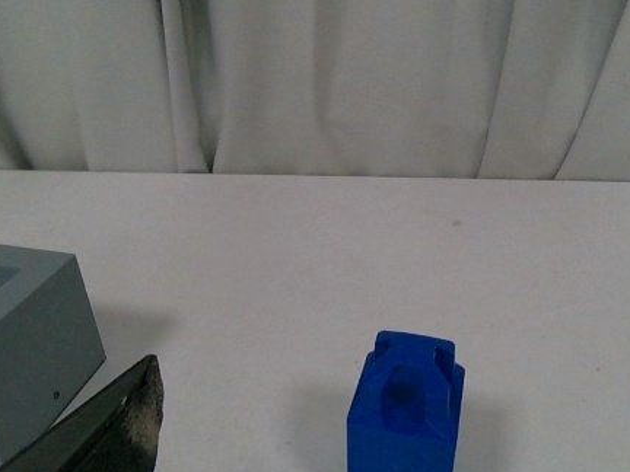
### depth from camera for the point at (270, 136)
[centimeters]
I'd estimate 57.9 centimeters.

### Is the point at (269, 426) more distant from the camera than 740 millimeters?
no

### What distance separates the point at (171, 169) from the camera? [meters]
I'd say 0.616 meters.

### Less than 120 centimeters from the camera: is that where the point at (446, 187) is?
yes

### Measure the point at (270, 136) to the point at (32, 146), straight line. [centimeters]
Roughly 26.3 centimeters in a straight line.

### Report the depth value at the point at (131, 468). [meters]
0.087 meters.

